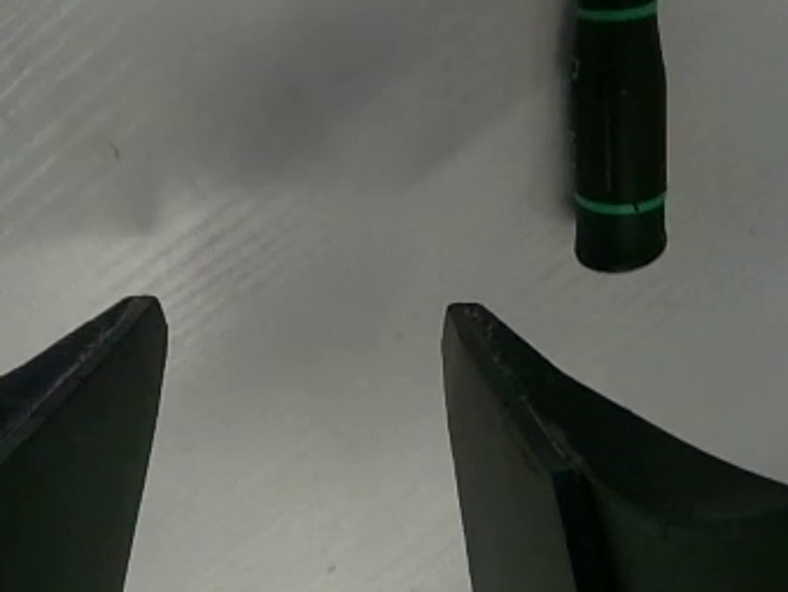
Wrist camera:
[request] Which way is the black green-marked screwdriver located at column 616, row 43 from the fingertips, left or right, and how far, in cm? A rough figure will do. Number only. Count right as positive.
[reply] +5
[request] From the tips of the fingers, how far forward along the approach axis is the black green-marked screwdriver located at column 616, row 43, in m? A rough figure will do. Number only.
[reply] 0.04
